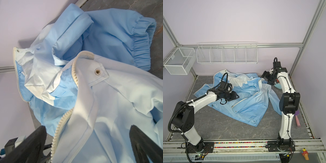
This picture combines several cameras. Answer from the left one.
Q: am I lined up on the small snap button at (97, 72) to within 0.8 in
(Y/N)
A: N
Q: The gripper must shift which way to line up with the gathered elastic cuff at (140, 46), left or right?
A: right
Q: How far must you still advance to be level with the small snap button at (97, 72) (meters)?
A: 0.088 m
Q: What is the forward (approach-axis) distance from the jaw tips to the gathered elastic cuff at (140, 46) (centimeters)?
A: 13.3 cm
